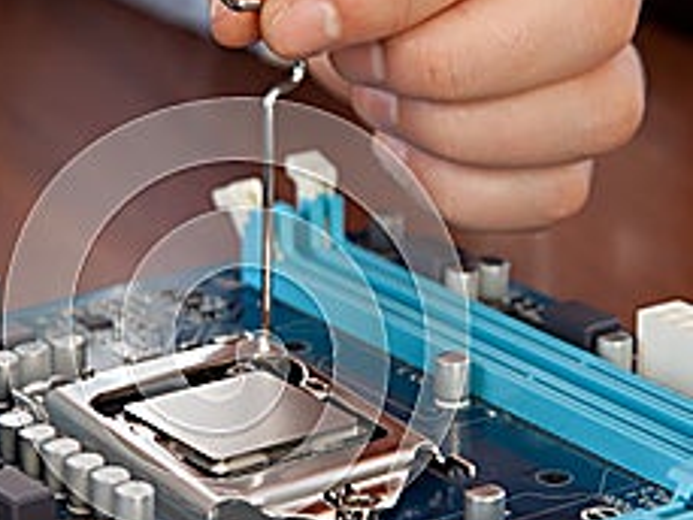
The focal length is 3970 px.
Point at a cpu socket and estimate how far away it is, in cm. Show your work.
Position in the image: (240, 436)
Edges: (46, 403), (419, 464)
Size in the image = sqrt((419 - 46)^2 + (464 - 403)^2) = 378 px
Physical size: about 5.4 cm
Depth = focal length * physical size / size in the image = 3970 * 5.4 / 378 = 56.7 cm
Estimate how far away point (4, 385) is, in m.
0.591
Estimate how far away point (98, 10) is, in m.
0.817
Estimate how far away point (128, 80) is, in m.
0.769
